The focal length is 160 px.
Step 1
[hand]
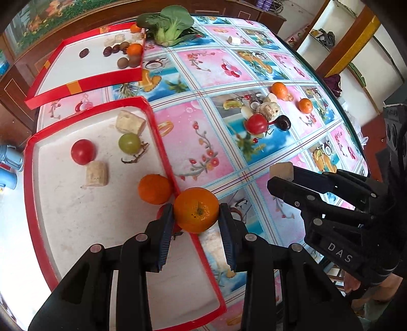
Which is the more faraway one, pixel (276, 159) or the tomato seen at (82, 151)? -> Pixel (276, 159).
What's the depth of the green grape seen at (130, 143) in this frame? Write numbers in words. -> Seventeen centimetres.
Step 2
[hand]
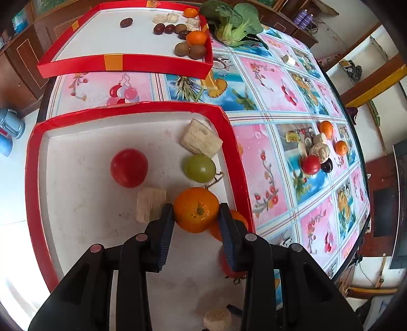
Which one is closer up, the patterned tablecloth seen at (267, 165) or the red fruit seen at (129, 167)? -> The red fruit.
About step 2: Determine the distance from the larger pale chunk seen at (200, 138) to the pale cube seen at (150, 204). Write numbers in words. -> Seven centimetres.
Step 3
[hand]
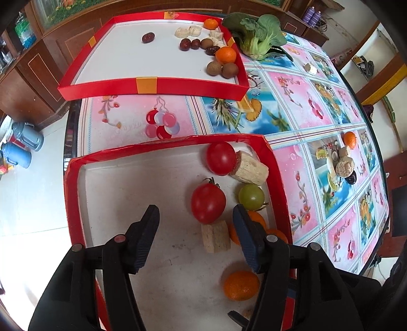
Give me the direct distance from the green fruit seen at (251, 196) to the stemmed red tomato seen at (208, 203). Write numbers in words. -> Four centimetres.
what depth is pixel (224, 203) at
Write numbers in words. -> Thirteen centimetres.
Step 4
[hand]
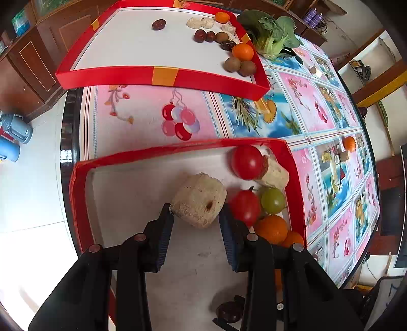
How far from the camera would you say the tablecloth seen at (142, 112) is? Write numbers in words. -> Fifteen centimetres.
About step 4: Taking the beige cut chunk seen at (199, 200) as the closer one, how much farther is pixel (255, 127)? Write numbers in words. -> Eight centimetres.
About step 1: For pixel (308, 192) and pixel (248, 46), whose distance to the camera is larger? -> Pixel (248, 46).
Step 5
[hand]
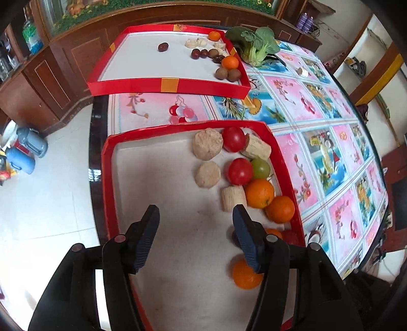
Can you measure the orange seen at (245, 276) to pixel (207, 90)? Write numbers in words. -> Twenty-five centimetres.
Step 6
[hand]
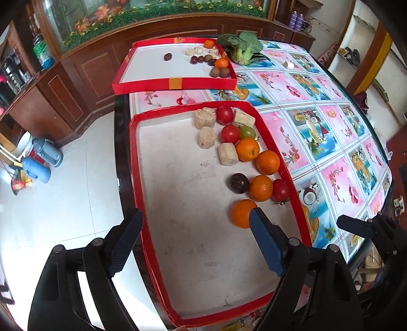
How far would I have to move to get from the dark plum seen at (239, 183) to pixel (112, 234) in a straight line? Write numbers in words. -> Sixteen centimetres.
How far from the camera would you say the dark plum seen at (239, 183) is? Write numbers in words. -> Nineteen centimetres.
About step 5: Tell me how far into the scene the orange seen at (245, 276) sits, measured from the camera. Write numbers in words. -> Twelve centimetres.
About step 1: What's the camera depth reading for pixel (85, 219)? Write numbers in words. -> Fifteen centimetres.
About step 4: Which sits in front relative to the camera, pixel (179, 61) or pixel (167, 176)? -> Pixel (167, 176).
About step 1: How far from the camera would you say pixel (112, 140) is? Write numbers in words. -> Nineteen centimetres.
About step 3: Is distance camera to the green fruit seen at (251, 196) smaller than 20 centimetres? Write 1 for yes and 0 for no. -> 1
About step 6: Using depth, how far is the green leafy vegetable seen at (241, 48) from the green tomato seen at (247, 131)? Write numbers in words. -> Twenty-seven centimetres.
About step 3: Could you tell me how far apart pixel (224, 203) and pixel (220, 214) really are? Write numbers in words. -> One centimetre.
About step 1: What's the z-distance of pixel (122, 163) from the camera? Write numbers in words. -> Eighteen centimetres.
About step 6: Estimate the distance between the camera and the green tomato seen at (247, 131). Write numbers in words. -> Twenty-three centimetres.
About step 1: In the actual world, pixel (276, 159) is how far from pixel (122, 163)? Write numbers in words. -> Twenty-three centimetres.
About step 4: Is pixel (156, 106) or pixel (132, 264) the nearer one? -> Pixel (132, 264).
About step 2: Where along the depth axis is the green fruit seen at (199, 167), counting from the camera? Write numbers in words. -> Fourteen centimetres.
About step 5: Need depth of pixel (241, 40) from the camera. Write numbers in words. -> Twenty-five centimetres.
